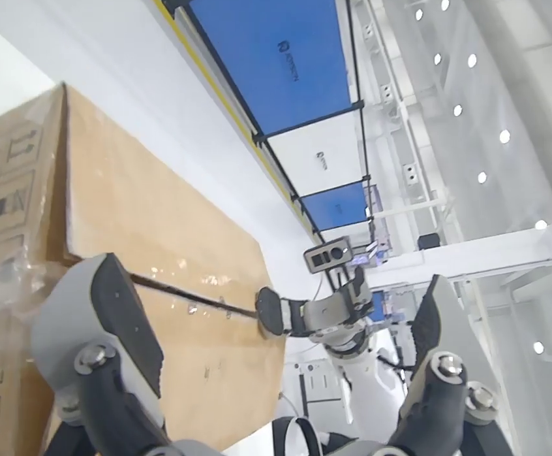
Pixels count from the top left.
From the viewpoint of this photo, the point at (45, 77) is 0.37 meters away.
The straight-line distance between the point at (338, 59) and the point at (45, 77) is 2.67 meters.
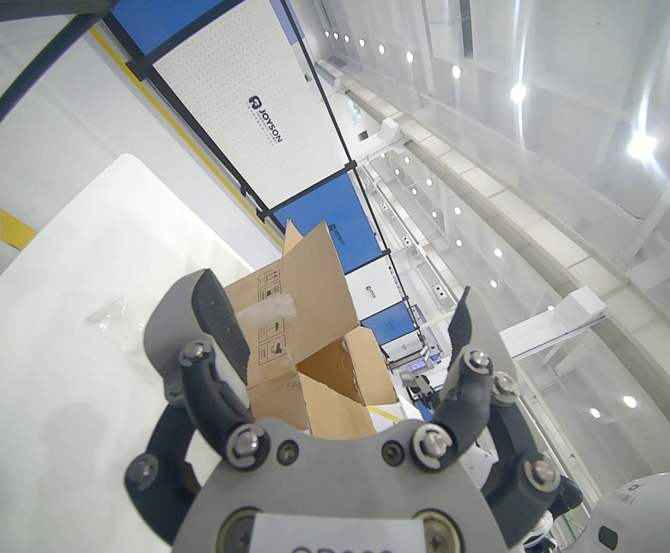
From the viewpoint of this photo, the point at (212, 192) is 2.01 meters away.
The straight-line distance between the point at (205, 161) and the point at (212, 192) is 0.35 meters.
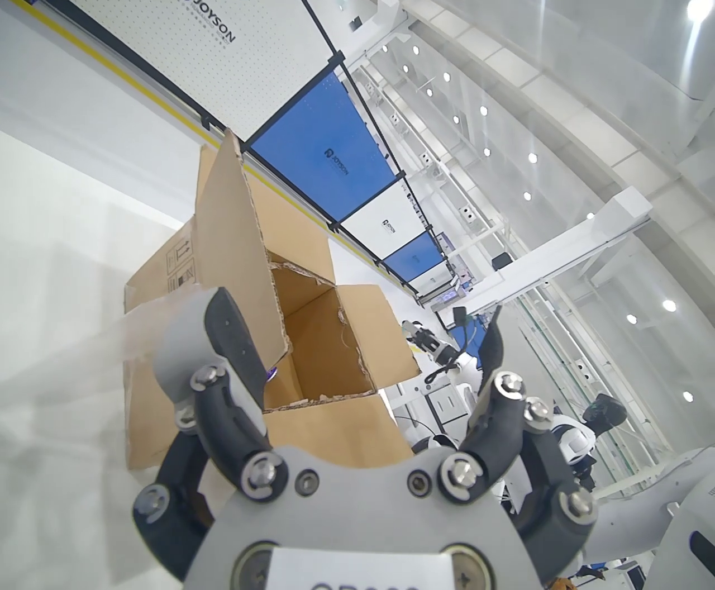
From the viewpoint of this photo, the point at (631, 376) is 5.37 meters away.
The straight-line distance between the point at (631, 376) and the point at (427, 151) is 6.91 meters.
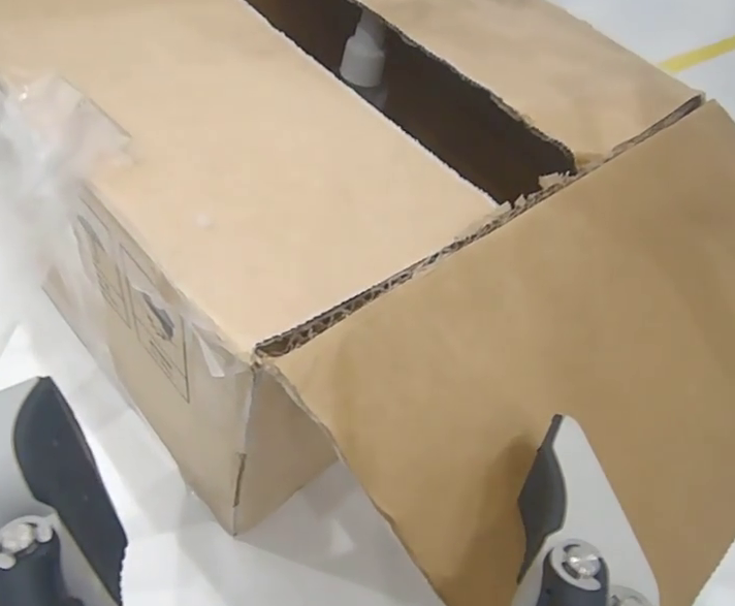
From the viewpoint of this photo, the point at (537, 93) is 0.26 meters away.
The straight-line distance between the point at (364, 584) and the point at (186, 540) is 0.09 meters.
